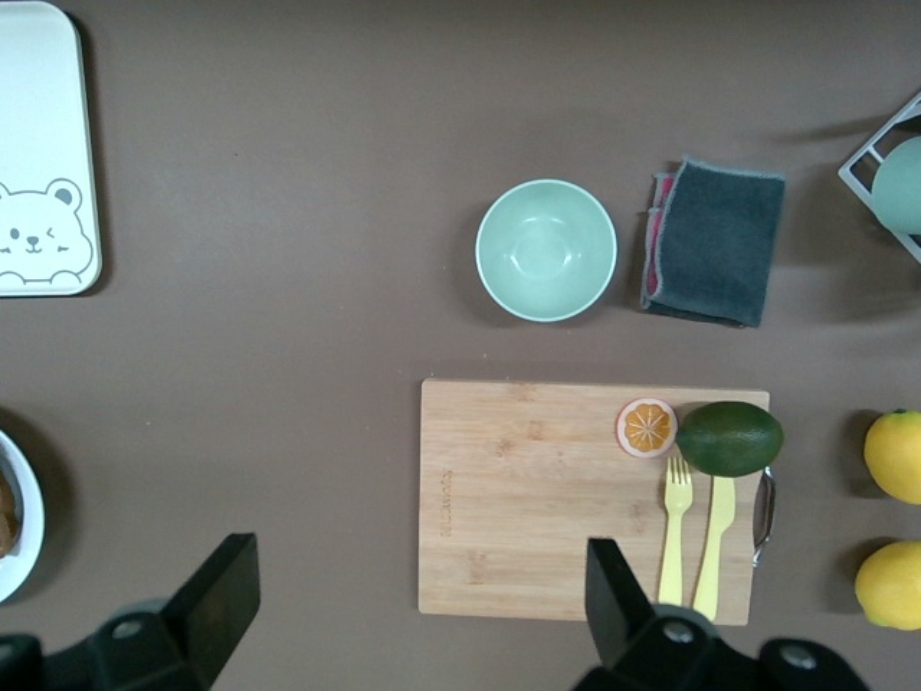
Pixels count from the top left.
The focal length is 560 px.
(1) Quick one: lateral offset from the jaws to the cutting board at x=528, y=475, in cm?
Solution: 7.7 cm to the right
(2) Quick one: lateral offset from the jaws to the orange slice at x=648, y=423, in cm?
Solution: 18.7 cm to the right
(3) Along the gripper's pointing direction, how far is the fingertip plane from the orange slice at x=648, y=423, in cm?
Solution: 35.3 cm
(4) Advance the TCP 22 cm along its approach direction: would it remain short of the cutting board at x=528, y=475? Yes or no?
Solution: yes
